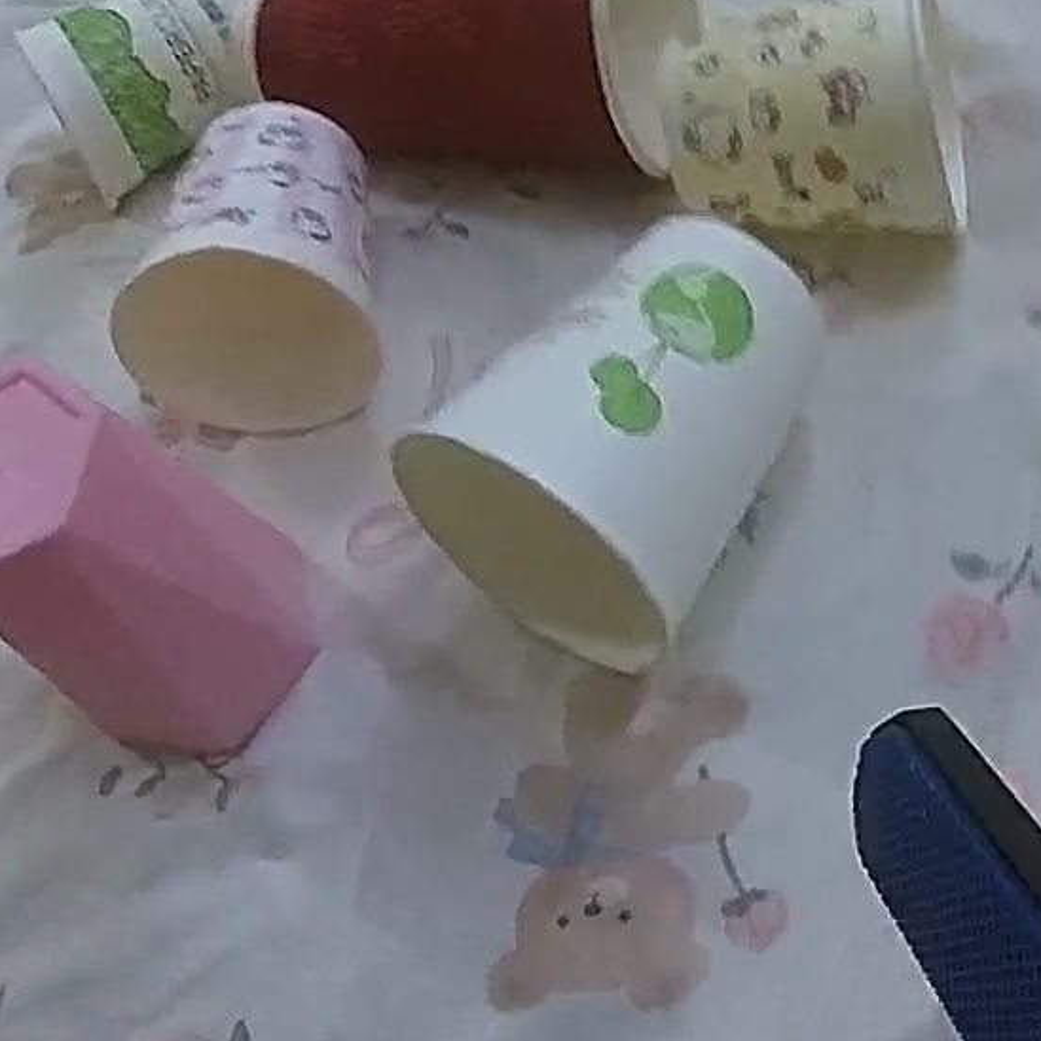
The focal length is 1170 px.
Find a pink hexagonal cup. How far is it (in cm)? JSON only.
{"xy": [122, 571], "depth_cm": 22.5}
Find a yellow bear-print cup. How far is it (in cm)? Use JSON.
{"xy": [818, 109], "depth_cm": 25.6}
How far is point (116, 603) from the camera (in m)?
0.228
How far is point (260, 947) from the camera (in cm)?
24.2
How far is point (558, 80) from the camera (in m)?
0.288
